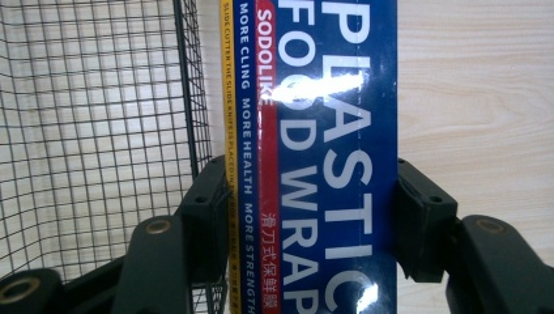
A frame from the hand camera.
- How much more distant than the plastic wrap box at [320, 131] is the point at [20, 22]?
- 14.0 cm
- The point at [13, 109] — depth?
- 22.1 cm
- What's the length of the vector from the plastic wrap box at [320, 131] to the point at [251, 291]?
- 4.8 cm
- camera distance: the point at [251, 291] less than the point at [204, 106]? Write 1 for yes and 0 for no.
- 1
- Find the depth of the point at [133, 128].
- 23.2 cm
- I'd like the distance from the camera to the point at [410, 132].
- 25.1 cm
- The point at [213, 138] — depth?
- 23.8 cm
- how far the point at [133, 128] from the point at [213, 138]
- 6.5 cm
